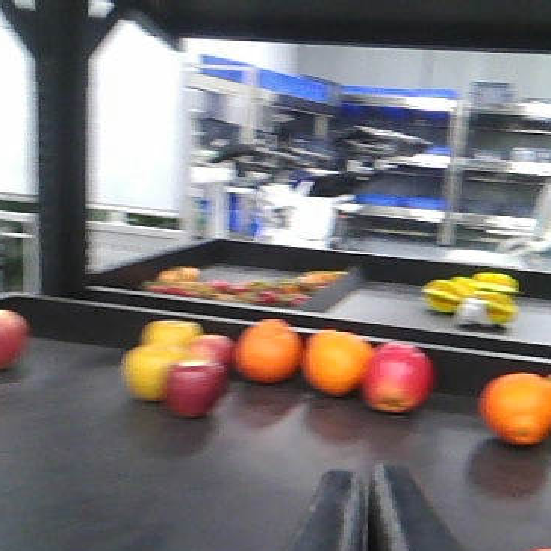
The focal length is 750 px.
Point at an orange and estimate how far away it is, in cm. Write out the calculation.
Pixel: (335, 354)
Opposite edges: (305, 349), (364, 373)
Size in the image = √((364 - 305)² + (373 - 349)²) = 64 px
True size ≈ 9.5 cm
Distance from the camera = focal length · true size / size in the image = 750 · 9.5 / 64 = 111.3 cm
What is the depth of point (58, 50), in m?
1.204
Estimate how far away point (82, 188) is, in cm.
127.6
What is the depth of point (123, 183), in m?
1.943
